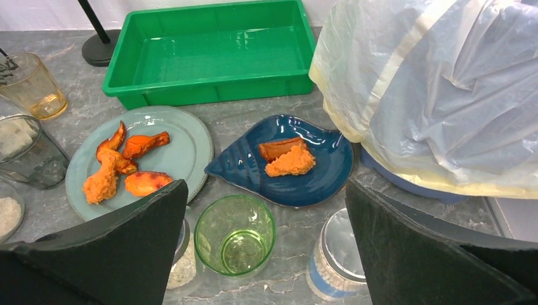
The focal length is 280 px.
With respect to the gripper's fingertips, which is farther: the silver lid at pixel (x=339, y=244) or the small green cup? The small green cup.
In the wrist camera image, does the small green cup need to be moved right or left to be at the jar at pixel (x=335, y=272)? Right.
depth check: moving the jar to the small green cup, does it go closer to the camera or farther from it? Farther.
